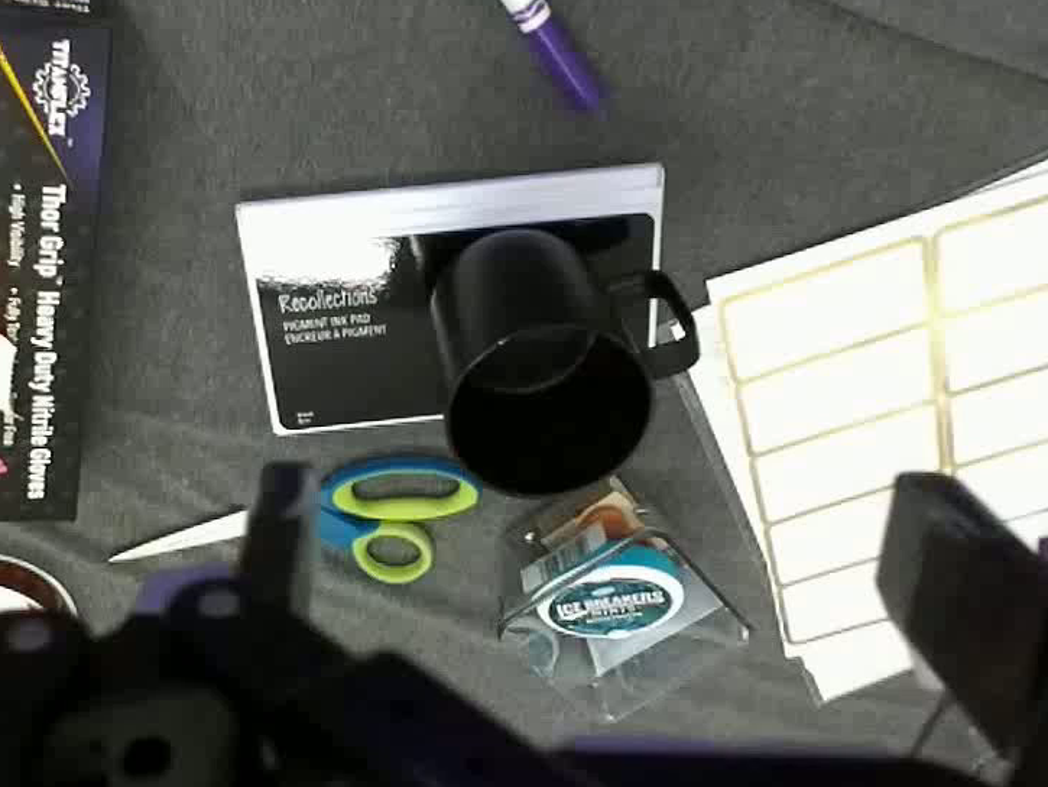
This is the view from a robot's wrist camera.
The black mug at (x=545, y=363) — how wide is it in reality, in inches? Maybe 4.0in.
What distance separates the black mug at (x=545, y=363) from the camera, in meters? Roughly 0.487m from the viewpoint.
